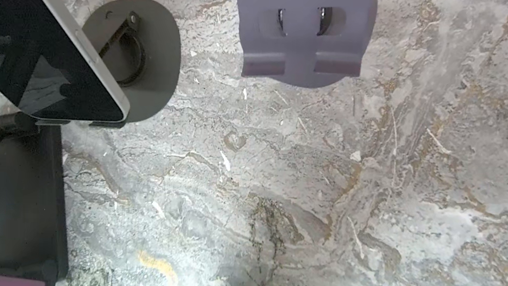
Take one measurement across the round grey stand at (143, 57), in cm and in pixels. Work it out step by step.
Physical size ≈ 8.1 cm
Edges: (117, 0), (166, 104)
Size in pixels = √((166 − 117)² + (104 − 0)²) = 115 px
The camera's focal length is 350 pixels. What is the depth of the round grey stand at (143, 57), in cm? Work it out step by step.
Distance = focal length × physical size ÷ size in pixels = 350 × 8.1 ÷ 115 = 24.7 cm
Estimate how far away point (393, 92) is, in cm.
20.4
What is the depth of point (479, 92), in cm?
19.4
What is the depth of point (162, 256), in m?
0.227
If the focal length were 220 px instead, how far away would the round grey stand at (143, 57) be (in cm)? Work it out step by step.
Distance = focal length × physical size ÷ size in pixels = 220 × 8.1 ÷ 115 = 15.5 cm
